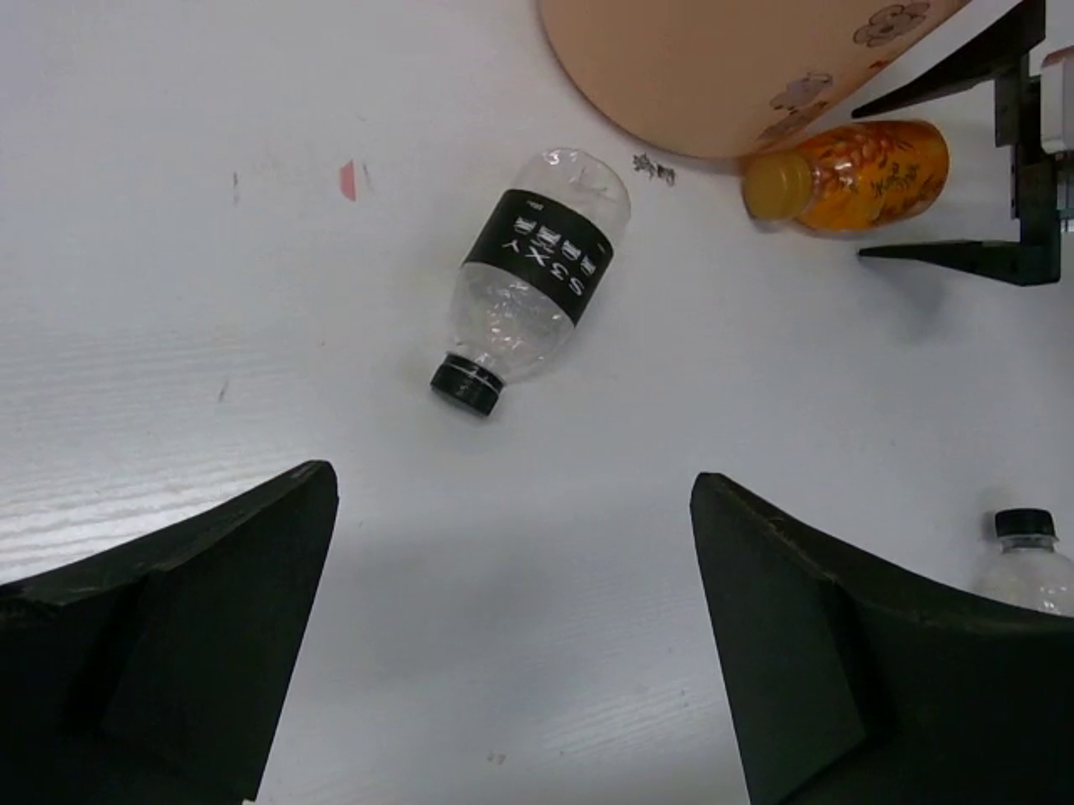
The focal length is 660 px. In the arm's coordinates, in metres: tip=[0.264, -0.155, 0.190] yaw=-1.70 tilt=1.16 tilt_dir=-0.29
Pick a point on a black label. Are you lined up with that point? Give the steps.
Black label: pixel (534, 238)
Spot straight below the gripper: (399, 530)
Gap right in the picture ≈ 0.044 m
Gap up in the picture ≈ 0.127 m
Picture right, in the arm's axes = (cos(yaw), sin(yaw)) = (cos(-1.70), sin(-1.70)) = (-0.129, -0.992)
Picture up, in the arm's axes = (-sin(yaw), cos(yaw)) = (0.992, -0.129)
Move = gap right × picture right + gap up × picture up = 0.044 × (-0.129, -0.992) + 0.127 × (0.992, -0.129) = (0.120, -0.060) m
New position = tip + move = (0.264, -0.155) + (0.120, -0.060) = (0.384, -0.215) m
Length of the move = √(0.120² + (-0.060)²) = 0.134 m
Lined up (within 0.02 m)? 0.134 ≥ 0.02, so no
